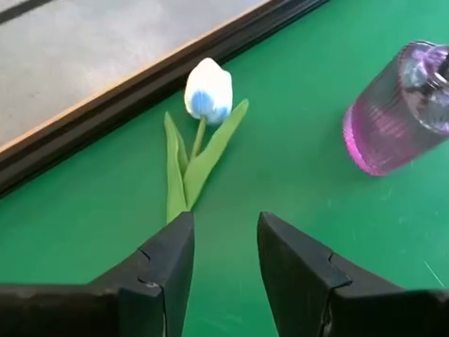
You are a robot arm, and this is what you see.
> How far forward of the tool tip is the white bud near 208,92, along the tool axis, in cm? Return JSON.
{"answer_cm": 12.5}
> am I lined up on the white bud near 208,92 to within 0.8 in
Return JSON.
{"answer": false}
